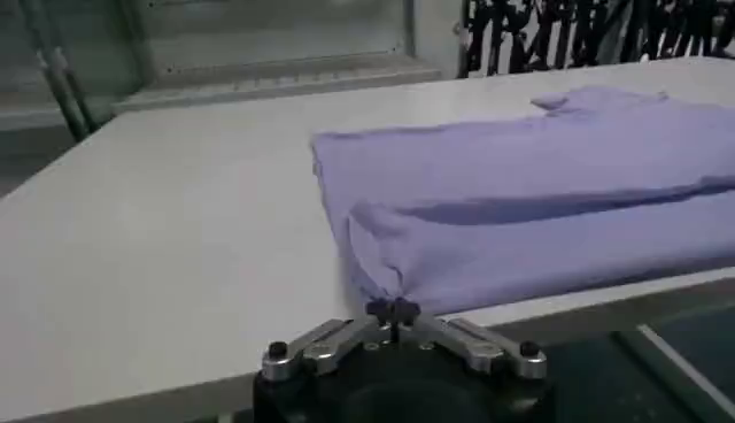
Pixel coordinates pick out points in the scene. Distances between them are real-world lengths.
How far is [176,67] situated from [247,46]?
0.25m

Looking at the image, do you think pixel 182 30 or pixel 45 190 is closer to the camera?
pixel 45 190

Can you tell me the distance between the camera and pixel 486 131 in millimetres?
474

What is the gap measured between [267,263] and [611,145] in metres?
0.39

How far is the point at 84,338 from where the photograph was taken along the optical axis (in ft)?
0.74

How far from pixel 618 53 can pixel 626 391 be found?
1225 millimetres

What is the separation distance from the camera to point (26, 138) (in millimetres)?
1235

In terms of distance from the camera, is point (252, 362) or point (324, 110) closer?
point (252, 362)

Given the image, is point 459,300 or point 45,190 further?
point 45,190

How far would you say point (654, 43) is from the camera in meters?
1.36

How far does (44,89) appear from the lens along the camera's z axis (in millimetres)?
1136

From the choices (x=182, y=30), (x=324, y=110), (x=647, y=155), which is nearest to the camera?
(x=647, y=155)

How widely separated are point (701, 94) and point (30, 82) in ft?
5.72

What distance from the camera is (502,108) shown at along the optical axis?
0.57 meters

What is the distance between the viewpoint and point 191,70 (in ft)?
4.17

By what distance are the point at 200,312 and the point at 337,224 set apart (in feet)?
0.40

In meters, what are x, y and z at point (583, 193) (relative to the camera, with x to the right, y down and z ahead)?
(0.185, -0.019, 0.324)

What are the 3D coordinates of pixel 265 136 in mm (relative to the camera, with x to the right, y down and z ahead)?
(-141, -110, 520)

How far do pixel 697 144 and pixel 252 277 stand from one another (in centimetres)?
48.2

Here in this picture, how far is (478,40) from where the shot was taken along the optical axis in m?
1.33

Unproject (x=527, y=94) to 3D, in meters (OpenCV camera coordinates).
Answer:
(0.267, -0.204, 0.632)

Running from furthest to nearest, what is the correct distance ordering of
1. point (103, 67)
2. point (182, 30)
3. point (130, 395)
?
point (182, 30), point (103, 67), point (130, 395)

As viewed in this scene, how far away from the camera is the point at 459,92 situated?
0.66 m
